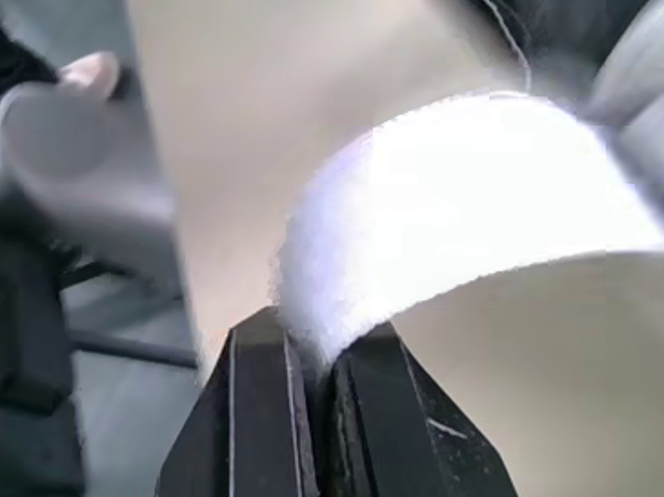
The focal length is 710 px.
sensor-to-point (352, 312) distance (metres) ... 0.077
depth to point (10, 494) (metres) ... 0.251
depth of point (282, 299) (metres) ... 0.084
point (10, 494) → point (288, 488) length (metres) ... 0.232
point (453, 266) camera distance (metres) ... 0.078
